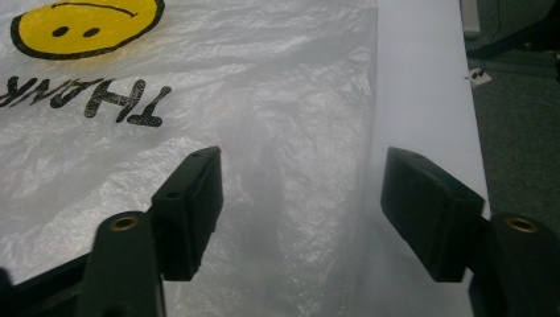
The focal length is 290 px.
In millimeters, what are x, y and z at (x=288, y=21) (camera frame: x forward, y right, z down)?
(189, 6, -90)

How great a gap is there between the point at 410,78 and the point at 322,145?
64 mm

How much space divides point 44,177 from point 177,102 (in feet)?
0.24

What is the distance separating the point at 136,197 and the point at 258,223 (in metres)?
0.05

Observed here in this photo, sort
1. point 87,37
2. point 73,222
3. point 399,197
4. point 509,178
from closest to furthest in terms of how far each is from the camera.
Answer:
point 399,197
point 73,222
point 87,37
point 509,178

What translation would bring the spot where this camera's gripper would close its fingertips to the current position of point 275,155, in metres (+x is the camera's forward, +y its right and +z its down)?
(0.020, -0.011, -0.008)

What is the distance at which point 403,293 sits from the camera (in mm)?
102

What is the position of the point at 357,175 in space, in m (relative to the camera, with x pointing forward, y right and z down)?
(0.125, 0.034, 0.007)

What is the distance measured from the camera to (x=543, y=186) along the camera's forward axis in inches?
33.48

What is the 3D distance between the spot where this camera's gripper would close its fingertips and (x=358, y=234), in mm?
33

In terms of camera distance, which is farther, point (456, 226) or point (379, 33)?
point (379, 33)

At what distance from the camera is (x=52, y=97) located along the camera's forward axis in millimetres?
172

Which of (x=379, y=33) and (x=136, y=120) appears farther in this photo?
(x=379, y=33)

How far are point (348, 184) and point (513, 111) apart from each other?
1.19 meters

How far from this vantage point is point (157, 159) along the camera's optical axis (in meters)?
0.14

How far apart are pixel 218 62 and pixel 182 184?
0.396 feet

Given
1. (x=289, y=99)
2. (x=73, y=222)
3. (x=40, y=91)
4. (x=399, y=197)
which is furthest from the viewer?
(x=40, y=91)

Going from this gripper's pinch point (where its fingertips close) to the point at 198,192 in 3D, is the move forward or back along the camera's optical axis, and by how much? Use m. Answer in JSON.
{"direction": "back", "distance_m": 0.038}

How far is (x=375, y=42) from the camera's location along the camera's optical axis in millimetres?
171

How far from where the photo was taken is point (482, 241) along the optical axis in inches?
2.60

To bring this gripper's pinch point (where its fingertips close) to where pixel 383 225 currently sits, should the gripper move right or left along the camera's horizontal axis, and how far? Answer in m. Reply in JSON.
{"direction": "right", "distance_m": 0.031}

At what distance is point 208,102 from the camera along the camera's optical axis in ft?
0.51

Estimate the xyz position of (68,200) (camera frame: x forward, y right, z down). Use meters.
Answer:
(0.130, -0.096, 0.019)

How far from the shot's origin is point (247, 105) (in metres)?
0.15

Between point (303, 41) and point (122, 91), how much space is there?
0.11 m

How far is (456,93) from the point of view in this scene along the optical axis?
0.15 m

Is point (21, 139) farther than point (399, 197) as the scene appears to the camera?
Yes
